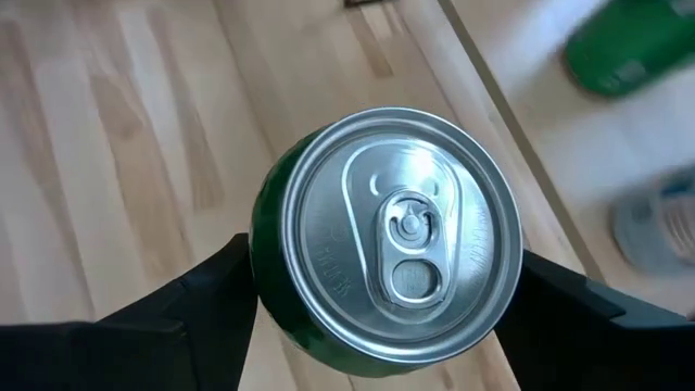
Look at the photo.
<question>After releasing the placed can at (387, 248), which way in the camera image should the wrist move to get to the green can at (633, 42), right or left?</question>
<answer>Right.</answer>
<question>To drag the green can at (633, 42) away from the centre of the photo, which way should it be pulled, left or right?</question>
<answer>Right.</answer>
